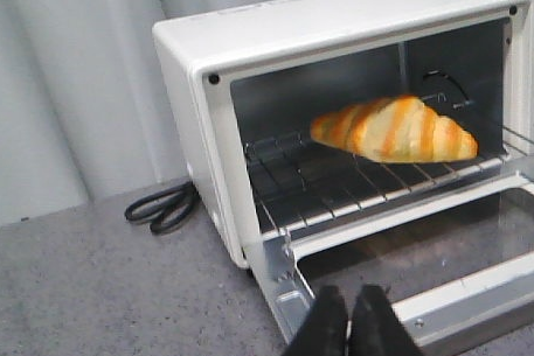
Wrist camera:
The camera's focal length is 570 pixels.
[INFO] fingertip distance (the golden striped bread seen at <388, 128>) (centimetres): 37.3
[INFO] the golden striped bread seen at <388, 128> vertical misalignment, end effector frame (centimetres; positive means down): 7.0
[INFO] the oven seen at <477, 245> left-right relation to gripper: right
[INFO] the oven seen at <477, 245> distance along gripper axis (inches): 13.7
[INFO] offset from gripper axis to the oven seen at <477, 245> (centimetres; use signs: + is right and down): 11.8, 17.2
